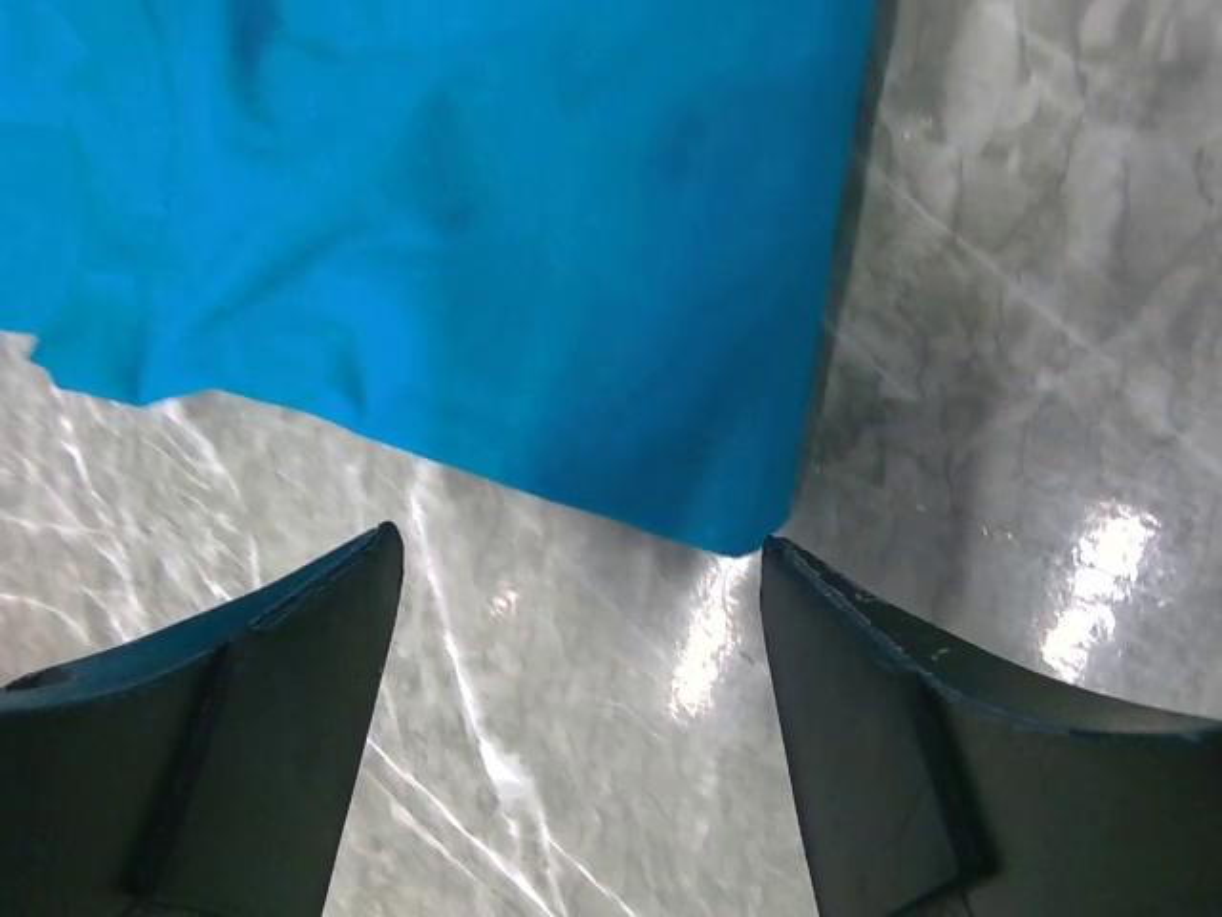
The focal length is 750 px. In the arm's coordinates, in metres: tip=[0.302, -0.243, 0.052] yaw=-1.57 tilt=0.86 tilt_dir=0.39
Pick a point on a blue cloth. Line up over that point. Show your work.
Blue cloth: at (506, 237)
Spot straight below the gripper: (631, 528)
Gap right in the image: about -0.028 m
Gap up in the image: about 0.067 m
Image right, in the arm's axes = (cos(yaw), sin(yaw)) = (cos(-1.57), sin(-1.57)) = (0.001, -1.000)
Image up, in the arm's axes = (-sin(yaw), cos(yaw)) = (1.000, 0.001)
Move = gap right * image right + gap up * image up = -0.028 * (0.001, -1.000) + 0.067 * (1.000, 0.001) = (0.067, 0.028) m
Goal = tip + move = (0.302, -0.243) + (0.067, 0.028) = (0.369, -0.215) m
Distance to move = sqrt(0.067^2 + 0.028^2) = 0.073 m
Already lined up (within 0.02 m)? 0.073 >= 0.02, so no
